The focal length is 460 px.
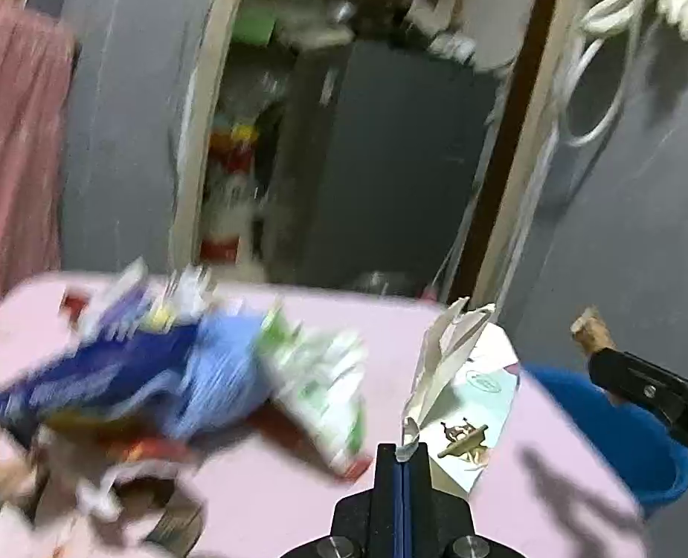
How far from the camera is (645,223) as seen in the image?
2.625 feet

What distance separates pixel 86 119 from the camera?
2.130 ft

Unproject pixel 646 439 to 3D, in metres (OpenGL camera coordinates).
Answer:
(0.386, -0.197, -0.464)

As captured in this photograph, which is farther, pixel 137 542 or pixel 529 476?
pixel 529 476

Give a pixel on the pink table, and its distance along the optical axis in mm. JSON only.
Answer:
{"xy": [258, 509], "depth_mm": 207}

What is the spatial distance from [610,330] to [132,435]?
3.167 feet

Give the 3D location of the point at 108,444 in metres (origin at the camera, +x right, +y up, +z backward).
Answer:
(-0.118, -0.076, -0.191)

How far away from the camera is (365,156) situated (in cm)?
123.8

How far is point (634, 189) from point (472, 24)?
100.1 centimetres

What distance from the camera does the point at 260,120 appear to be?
5.704 ft

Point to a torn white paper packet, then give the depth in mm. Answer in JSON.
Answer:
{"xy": [471, 405], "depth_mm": 131}

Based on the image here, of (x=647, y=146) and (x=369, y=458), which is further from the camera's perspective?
(x=647, y=146)

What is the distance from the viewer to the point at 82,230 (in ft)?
2.36

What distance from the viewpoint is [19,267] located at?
1.395 ft

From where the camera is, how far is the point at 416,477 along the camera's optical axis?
9.9 cm

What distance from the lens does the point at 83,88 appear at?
24.60 inches

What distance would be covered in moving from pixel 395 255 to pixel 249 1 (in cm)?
129.8

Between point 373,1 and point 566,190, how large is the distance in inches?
57.55

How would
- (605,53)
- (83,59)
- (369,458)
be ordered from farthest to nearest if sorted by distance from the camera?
(605,53) → (83,59) → (369,458)
